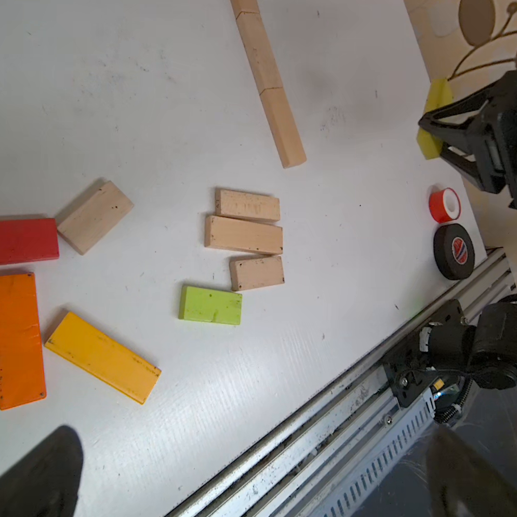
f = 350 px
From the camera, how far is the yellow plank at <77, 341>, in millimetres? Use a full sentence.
From the viewpoint of this photo, the yellow plank at <77, 341> is 270 mm away.
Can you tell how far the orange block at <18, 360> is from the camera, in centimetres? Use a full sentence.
Relative to the camera, the orange block at <18, 360> sits at a depth of 25.0 cm.
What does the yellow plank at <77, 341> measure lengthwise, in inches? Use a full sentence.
The true length of the yellow plank at <77, 341>, not its pixel size, is 3.4 in.
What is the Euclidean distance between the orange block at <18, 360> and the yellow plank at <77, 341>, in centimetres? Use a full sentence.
The yellow plank at <77, 341> lies at a distance from the orange block at <18, 360> of about 3.9 cm.
